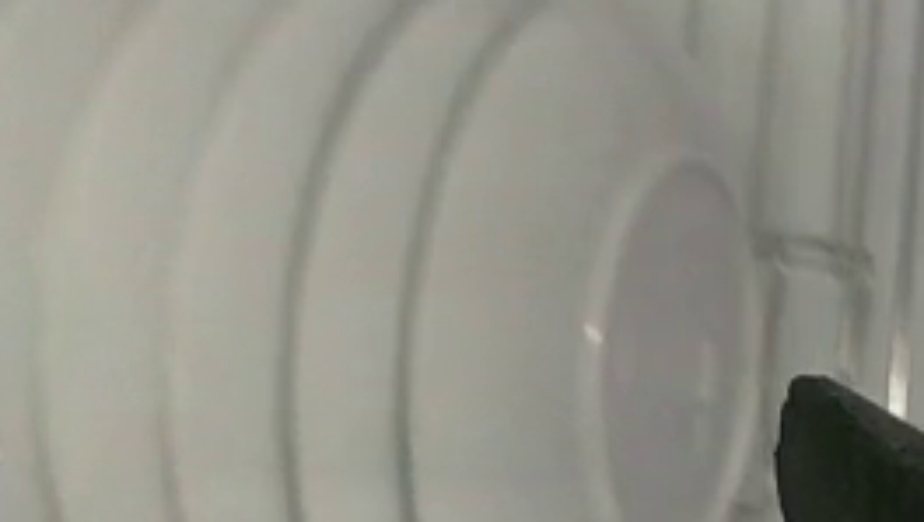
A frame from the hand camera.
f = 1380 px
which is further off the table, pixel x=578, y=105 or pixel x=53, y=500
pixel x=53, y=500

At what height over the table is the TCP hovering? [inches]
11.6

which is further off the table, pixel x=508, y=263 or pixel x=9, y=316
pixel x=9, y=316

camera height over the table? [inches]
17.4

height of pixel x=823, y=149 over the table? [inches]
0.0

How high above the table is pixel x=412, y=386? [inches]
5.9

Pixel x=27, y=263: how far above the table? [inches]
6.4

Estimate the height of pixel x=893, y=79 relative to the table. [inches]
0.0

